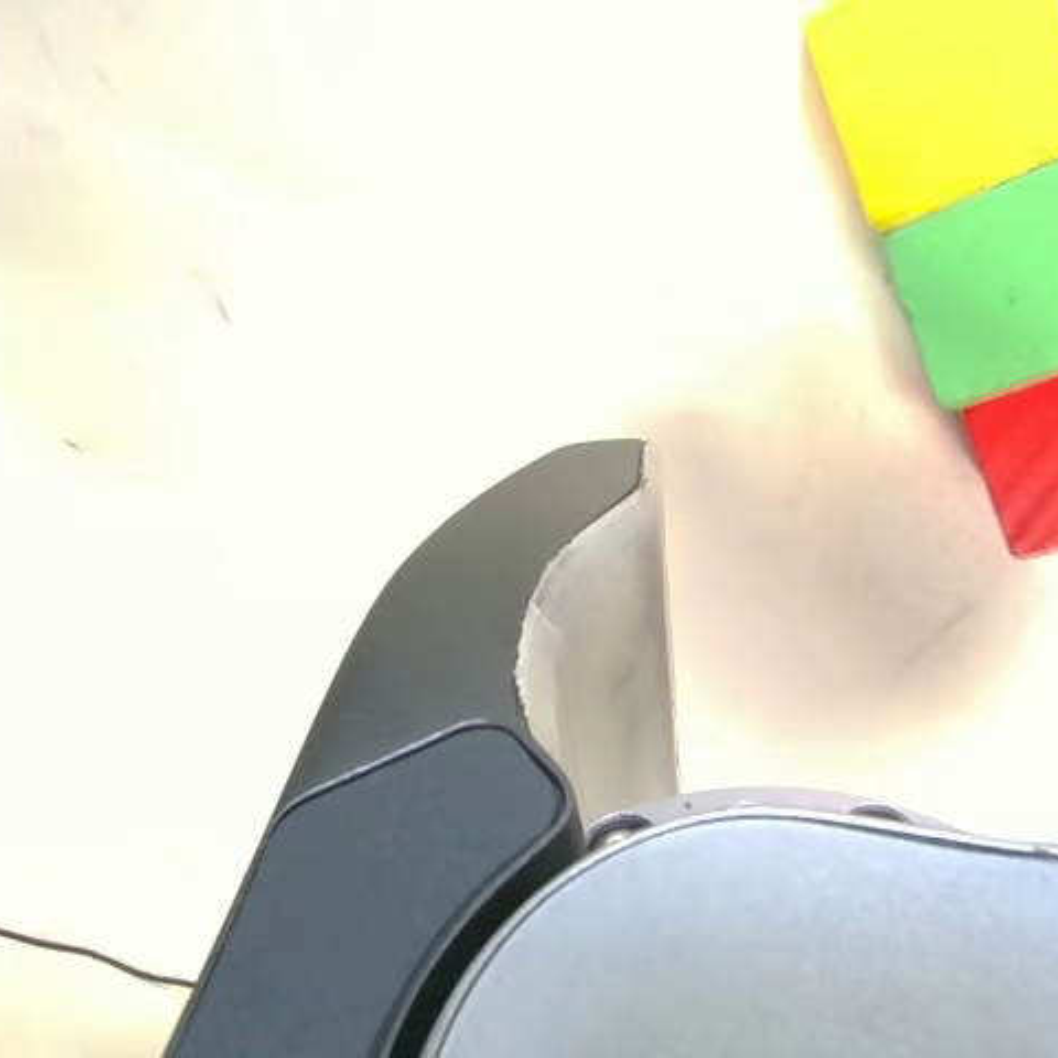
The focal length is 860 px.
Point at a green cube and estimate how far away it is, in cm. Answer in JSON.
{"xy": [1012, 276], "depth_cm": 16.2}
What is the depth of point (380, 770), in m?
0.072
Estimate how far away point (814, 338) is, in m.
0.216
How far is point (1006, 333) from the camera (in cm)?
16.8
